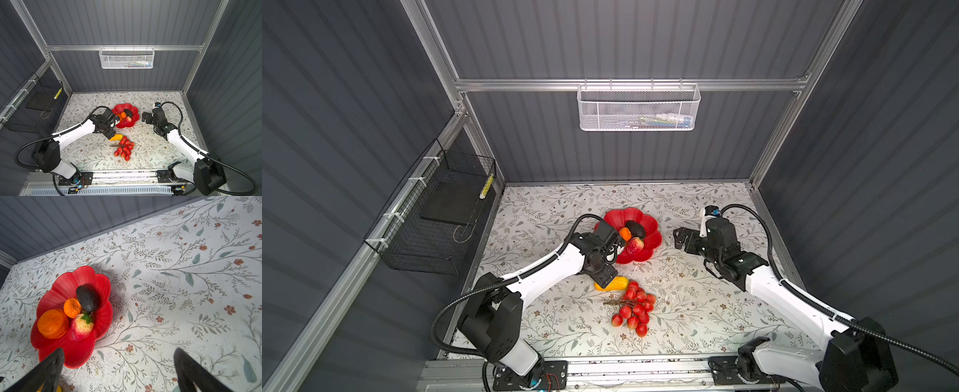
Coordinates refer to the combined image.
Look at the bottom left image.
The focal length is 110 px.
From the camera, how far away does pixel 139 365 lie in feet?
0.767

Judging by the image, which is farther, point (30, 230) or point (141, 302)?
point (30, 230)

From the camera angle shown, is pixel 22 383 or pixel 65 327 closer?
pixel 22 383

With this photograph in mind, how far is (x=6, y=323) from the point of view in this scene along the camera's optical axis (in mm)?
395

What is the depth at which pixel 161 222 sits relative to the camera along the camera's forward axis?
1.190 feet

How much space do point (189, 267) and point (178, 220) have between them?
0.161 meters

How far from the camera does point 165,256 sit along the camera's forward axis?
31.3 centimetres

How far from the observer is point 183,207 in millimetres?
361

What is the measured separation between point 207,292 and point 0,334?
696 mm

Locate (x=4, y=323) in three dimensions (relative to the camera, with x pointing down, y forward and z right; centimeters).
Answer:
(11.2, 40.0, -51.6)

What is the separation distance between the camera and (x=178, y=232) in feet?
1.083

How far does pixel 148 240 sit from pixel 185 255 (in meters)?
0.119

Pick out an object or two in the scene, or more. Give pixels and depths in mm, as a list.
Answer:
- red flower-shaped fruit bowl (69, 280): 332 mm
- dark avocado (87, 300): 271 mm
- larger orange round (53, 323): 260 mm
- strawberry (82, 327): 252 mm
- small orange round (72, 308): 285 mm

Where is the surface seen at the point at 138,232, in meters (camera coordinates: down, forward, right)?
(-0.198, 0.376, 0.025)

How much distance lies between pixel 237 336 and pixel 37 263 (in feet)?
2.387

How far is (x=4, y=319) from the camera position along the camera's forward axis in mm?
407

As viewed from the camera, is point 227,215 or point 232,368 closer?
point 232,368

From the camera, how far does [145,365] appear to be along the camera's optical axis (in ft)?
0.760
